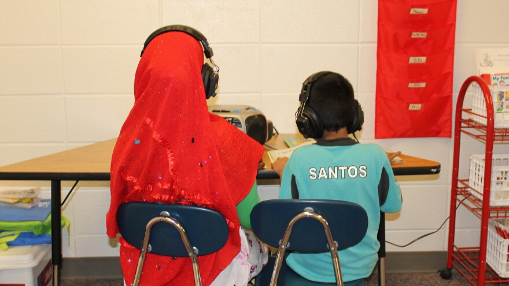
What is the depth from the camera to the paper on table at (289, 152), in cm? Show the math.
Opposite edges: (267, 154), (315, 142)
Real span across the view ≈ 17.6 cm
Span in pixels = √((315 − 267)² + (154 − 142)²) = 49 px
Focal length ≈ 470 px
Distance = focal length × real span / span in pixels = 470 × 17.6 / 49 = 168.8 cm
